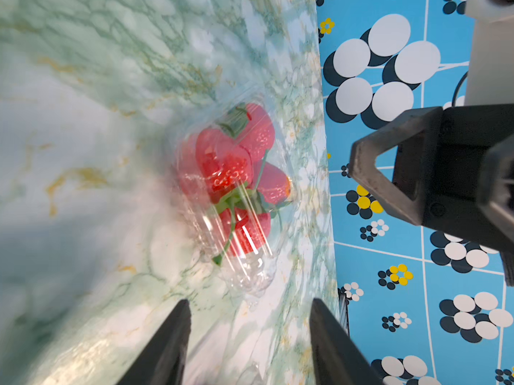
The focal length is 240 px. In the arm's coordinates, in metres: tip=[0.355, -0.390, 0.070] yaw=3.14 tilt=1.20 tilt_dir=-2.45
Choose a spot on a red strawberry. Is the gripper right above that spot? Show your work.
Red strawberry: at (223, 161)
Spot straight below the gripper: (145, 293)
Error right in the image ≈ 0.016 m
Error up in the image ≈ 0.062 m
Image right, in the arm's axes = (cos(yaw), sin(yaw)) = (cos(3.14), sin(3.14)) = (-1.000, 0.002)
Image up, in the arm's axes = (-sin(yaw), cos(yaw)) = (-0.002, -1.000)
Move = error right * image right + error up * image up = 0.016 * (-1.000, 0.002) + 0.062 * (-0.002, -1.000) = (-0.016, -0.062) m
Goal = tip + move = (0.355, -0.390) + (-0.016, -0.062) = (0.339, -0.452) m
Length of the move = sqrt((-0.016)^2 + (-0.062)^2) = 0.064 m
Lined up (within 0.02 m)? 0.064 >= 0.02, so no
